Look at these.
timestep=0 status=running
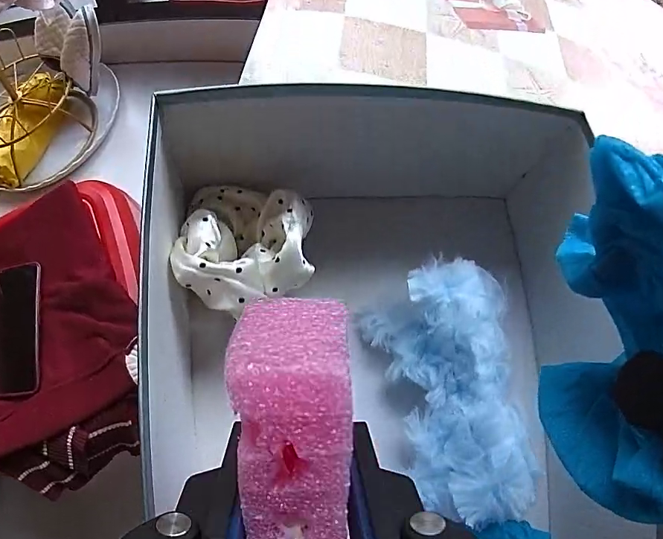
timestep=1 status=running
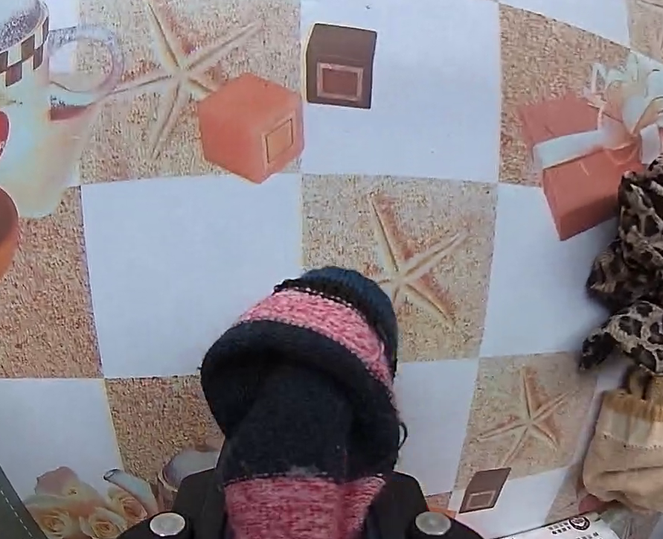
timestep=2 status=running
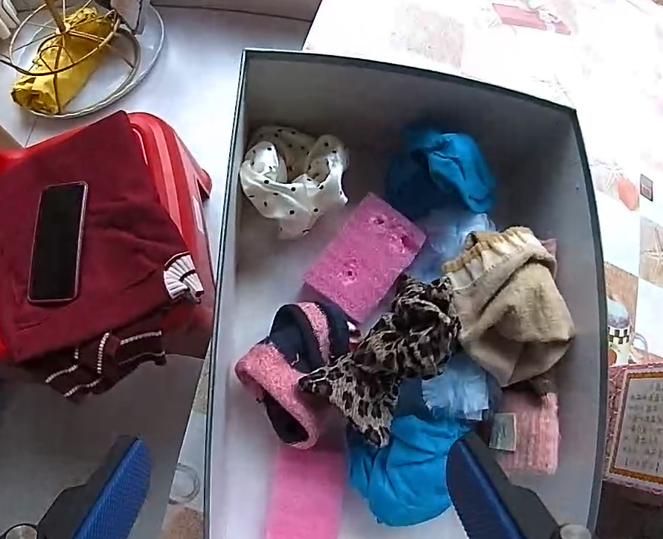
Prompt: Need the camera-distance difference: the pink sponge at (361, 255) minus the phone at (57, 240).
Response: My estimate is -23.5 cm.

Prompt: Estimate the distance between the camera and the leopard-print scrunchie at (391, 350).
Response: Approximately 21.5 cm.

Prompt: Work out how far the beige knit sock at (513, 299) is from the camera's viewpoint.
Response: Roughly 22.5 cm.

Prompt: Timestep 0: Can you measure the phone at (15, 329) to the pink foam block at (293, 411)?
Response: About 52.4 cm.

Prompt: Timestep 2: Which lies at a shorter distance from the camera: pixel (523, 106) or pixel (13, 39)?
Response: Closer: pixel (523, 106)

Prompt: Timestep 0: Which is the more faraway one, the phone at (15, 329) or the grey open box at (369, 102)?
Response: It's the phone.

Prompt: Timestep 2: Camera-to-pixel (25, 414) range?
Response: That's 72.8 cm.

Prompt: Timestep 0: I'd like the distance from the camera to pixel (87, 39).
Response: It's 70.3 cm away.

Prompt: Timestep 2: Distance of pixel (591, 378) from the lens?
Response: Its depth is about 22.0 cm.

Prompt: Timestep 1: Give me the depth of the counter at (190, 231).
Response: The depth is 13.0 cm.

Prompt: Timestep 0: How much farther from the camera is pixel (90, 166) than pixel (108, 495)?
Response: It's 20.9 cm deeper.

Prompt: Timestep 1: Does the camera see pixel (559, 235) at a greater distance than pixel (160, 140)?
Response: Yes.

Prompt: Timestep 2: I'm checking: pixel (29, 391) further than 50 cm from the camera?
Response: Yes.

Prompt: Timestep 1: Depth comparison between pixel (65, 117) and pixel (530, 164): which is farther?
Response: It would be pixel (530, 164).

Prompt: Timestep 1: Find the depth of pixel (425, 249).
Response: The depth is 14.6 cm.

